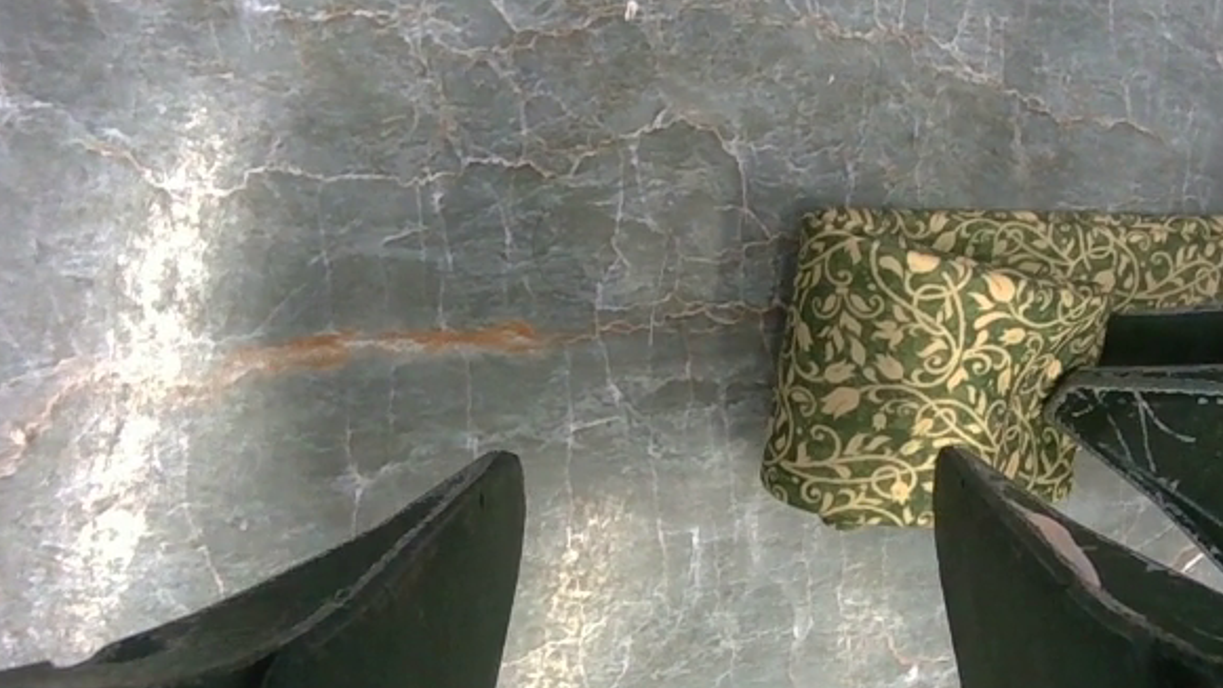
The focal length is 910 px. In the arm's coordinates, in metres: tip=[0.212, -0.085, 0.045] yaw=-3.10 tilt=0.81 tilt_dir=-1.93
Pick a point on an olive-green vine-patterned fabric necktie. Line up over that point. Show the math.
Olive-green vine-patterned fabric necktie: pixel (954, 301)
Going straight down, the gripper lands at: (656, 422)
Error right in the picture ≈ 0.044 m
Error up in the picture ≈ 0.025 m
Picture right, in the arm's axes = (cos(yaw), sin(yaw)) = (cos(-3.10), sin(-3.10)) = (-0.999, -0.042)
Picture up, in the arm's axes = (-sin(yaw), cos(yaw)) = (0.042, -0.999)
Move = error right · picture right + error up · picture up = 0.044 · (-0.999, -0.042) + 0.025 · (0.042, -0.999) = (-0.043, -0.027) m
Goal = tip + move = (0.212, -0.085) + (-0.043, -0.027) = (0.169, -0.112) m
Length of the move = √((-0.043)² + (-0.027)²) = 0.051 m
Lined up before moving (within 0.02 m)? 0.051 ≥ 0.02, so no
